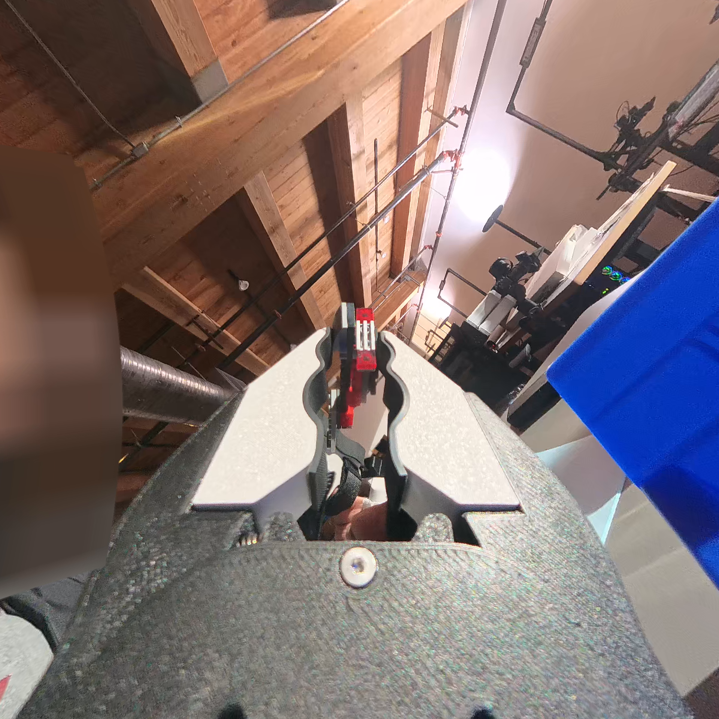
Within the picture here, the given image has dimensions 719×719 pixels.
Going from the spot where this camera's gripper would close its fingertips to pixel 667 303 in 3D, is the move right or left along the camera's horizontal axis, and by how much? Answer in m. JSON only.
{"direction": "right", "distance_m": 0.118}

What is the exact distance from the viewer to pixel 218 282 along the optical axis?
3.319m

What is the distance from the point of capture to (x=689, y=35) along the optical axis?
216.1 centimetres

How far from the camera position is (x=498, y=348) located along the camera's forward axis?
1648 mm

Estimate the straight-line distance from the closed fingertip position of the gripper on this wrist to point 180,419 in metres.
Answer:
3.218

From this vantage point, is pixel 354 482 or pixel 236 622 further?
pixel 354 482

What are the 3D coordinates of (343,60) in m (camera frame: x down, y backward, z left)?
(-1.983, -2.000, 0.108)

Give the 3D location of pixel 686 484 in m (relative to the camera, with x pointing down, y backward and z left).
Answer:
(0.044, -0.105, -0.114)

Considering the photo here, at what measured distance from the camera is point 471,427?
0.083 meters

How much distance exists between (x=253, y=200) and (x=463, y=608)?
3112 mm

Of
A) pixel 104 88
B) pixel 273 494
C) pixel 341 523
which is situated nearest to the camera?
pixel 273 494

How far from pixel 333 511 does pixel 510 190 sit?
4.945 m

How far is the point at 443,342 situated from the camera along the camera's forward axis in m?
1.511

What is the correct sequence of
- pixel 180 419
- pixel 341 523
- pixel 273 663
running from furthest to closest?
pixel 180 419 → pixel 341 523 → pixel 273 663

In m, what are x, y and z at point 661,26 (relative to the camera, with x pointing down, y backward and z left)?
(-2.457, -2.222, -2.222)

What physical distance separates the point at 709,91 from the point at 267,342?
16.007 feet

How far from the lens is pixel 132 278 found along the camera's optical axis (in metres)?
2.281

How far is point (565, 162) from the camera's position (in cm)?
336.0

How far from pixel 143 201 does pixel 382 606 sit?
2.274m

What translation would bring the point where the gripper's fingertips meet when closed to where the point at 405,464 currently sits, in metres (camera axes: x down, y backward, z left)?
(0.040, 0.081, -0.012)

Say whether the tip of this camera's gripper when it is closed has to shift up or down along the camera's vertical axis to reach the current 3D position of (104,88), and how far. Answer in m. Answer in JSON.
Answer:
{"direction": "up", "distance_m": 1.553}

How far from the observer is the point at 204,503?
6.3 cm

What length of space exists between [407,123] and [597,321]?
186.67 inches

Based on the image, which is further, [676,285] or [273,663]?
[676,285]

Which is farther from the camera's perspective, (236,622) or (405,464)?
(405,464)

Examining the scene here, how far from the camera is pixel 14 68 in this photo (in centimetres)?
148.0

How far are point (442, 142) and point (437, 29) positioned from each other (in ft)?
4.669
